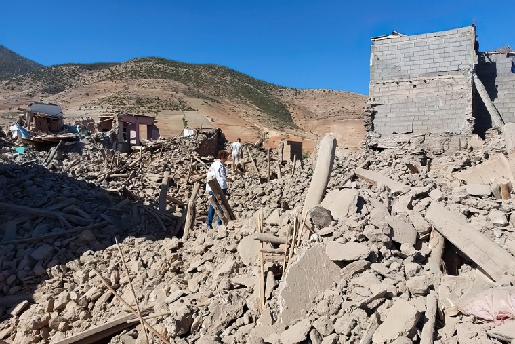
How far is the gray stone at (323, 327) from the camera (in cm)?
315.2
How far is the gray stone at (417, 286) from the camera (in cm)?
345.5
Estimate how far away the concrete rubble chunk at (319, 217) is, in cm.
440.2
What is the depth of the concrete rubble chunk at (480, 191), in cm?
529.7
